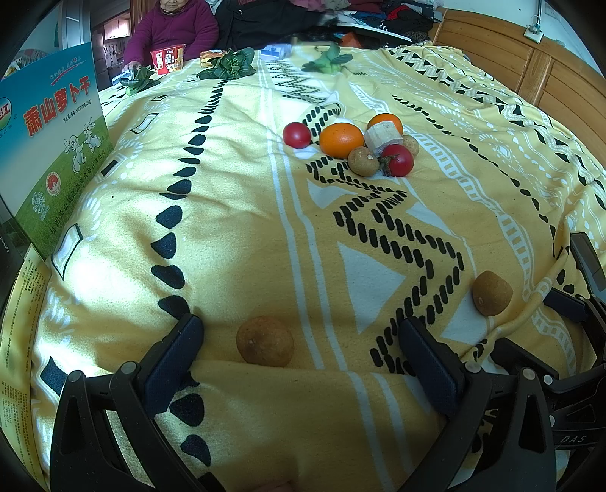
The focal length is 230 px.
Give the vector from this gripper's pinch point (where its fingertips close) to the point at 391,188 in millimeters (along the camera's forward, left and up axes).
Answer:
(32, -67, 83)

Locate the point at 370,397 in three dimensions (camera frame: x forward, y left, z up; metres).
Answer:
(0.069, -0.024, -0.052)

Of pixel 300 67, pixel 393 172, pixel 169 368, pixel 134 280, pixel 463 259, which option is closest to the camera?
pixel 169 368

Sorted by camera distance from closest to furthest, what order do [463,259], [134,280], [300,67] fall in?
1. [134,280]
2. [463,259]
3. [300,67]

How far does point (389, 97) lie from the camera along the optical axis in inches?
11.77

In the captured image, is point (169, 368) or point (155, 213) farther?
point (155, 213)

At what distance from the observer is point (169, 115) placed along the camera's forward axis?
0.192 metres

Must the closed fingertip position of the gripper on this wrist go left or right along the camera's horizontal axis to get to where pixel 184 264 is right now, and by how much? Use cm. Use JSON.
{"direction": "left", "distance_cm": 5.5}

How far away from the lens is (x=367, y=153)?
0.165 metres

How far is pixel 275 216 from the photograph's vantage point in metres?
0.125

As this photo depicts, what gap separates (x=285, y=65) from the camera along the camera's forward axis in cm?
48.6

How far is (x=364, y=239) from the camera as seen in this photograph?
112 millimetres

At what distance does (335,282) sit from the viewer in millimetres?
99

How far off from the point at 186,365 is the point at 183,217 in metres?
0.078

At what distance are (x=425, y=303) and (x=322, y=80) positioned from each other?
415mm

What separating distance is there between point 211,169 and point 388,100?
30.2 cm

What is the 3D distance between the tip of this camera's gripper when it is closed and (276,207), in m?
0.062

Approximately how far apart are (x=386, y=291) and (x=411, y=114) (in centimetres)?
29.8

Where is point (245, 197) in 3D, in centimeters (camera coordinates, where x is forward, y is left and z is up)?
(13.4, 3.4, 3.3)

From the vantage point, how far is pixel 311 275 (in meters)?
0.099

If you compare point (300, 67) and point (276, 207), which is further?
point (300, 67)

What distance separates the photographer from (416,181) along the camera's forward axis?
0.539 feet

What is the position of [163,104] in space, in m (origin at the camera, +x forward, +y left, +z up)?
(0.220, 0.182, 0.193)

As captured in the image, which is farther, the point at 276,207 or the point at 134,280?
the point at 276,207

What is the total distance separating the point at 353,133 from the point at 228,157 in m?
0.104

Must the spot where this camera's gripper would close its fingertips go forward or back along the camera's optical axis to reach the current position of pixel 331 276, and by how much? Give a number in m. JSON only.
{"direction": "back", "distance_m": 0.030}

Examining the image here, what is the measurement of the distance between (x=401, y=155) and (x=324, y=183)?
0.070m
